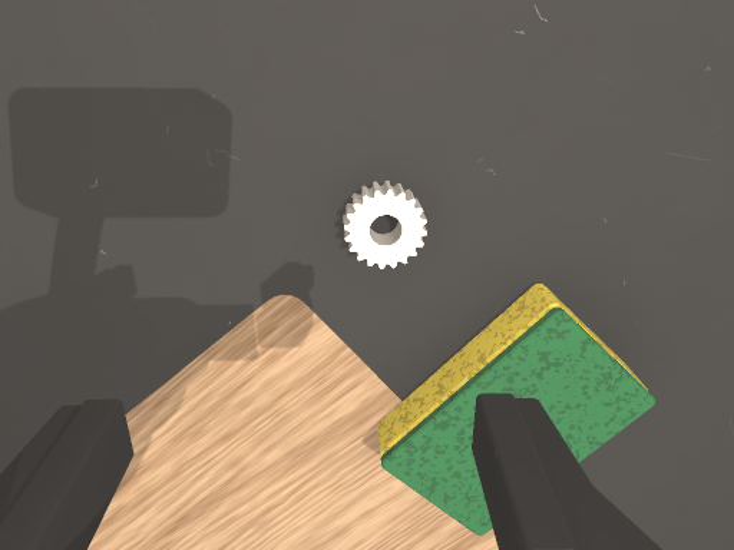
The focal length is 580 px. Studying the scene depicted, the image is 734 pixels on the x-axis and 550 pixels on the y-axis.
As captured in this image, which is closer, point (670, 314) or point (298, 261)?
point (298, 261)

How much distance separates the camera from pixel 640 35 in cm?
23.7

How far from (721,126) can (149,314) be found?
27.3 cm

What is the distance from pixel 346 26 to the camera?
9.05 inches

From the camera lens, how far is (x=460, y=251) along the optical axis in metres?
0.271

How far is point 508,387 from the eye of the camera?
10.38 inches

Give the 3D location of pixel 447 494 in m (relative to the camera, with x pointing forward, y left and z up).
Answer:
(0.288, -0.040, -0.109)

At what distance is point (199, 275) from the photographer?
0.269m

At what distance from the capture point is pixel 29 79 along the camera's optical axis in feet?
0.760

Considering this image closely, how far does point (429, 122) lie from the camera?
0.808 ft

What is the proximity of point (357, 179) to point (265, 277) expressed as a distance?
63 mm

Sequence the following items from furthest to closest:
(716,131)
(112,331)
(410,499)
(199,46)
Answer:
1. (410,499)
2. (112,331)
3. (716,131)
4. (199,46)

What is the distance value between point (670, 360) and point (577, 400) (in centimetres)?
7.0

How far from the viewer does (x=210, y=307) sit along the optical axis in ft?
0.905

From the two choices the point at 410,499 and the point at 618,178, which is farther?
the point at 410,499

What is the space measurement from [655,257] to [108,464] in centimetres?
26.1

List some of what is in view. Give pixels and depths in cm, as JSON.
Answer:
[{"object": "sponge", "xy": [522, 367], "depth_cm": 26.0}, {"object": "gear", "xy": [393, 239], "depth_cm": 25.5}]

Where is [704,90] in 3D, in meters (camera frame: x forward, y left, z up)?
(0.247, -0.144, 0.079)
